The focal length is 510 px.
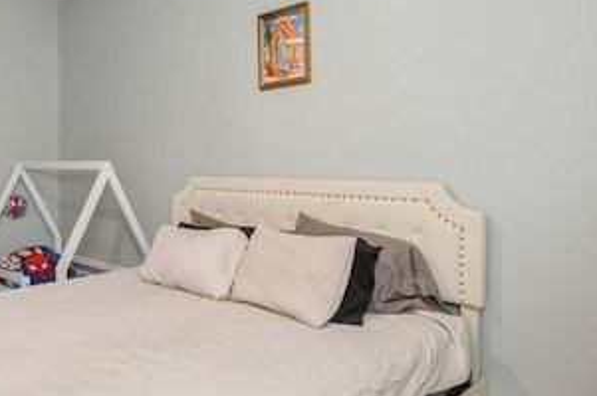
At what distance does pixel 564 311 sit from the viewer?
90.7 inches

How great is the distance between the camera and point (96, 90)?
388cm

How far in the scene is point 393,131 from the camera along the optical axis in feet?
8.55

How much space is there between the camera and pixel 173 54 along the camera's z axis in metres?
3.39

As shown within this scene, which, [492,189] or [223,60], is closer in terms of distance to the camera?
[492,189]

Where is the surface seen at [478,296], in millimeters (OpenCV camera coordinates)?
(690, 403, 2367)

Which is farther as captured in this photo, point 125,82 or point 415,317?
point 125,82

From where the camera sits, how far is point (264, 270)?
7.44ft

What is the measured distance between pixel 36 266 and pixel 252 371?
2.50 m

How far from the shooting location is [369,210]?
2586mm

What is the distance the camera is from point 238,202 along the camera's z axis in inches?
118

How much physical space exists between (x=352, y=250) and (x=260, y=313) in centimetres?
45

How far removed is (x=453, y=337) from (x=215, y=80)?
1967 millimetres

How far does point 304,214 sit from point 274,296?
0.60 meters

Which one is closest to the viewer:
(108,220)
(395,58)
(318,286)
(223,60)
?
(318,286)

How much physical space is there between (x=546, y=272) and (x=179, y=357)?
59.2 inches

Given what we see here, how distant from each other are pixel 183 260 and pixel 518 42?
1676mm

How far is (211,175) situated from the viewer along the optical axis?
10.6ft

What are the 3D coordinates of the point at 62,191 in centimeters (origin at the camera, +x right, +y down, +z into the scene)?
(-208, -6, 417)

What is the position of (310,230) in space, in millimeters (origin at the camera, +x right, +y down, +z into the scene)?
(25, 157, 2552)

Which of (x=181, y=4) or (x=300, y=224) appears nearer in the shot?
(x=300, y=224)

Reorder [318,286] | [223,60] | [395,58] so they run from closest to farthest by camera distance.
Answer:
[318,286]
[395,58]
[223,60]

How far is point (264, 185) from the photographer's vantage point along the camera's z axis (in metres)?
2.92
